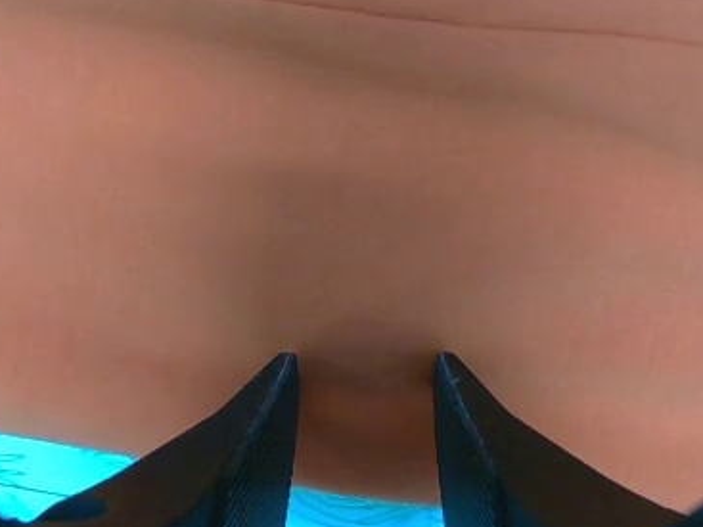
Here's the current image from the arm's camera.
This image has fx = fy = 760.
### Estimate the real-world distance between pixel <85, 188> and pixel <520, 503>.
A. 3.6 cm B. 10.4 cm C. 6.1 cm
B

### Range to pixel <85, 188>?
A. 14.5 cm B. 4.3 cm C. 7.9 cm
A

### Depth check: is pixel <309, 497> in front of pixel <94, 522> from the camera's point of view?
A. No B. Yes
A

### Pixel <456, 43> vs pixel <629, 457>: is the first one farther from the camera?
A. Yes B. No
B

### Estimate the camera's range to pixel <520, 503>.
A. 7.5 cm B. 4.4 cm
A

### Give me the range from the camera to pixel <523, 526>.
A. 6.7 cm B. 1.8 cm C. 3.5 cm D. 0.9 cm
A

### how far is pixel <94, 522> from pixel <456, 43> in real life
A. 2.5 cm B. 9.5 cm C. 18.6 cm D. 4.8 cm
B

